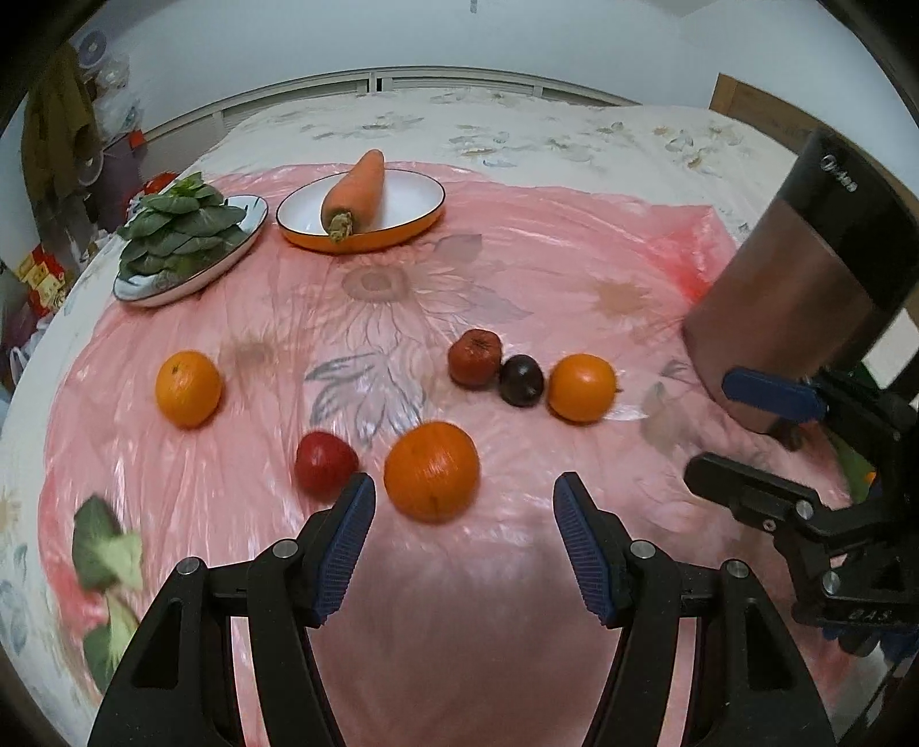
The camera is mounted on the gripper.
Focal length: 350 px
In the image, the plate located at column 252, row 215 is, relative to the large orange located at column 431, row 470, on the left.
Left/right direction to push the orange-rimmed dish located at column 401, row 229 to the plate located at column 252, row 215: left.
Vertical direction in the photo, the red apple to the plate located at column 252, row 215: up.
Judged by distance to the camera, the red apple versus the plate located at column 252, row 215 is closer.
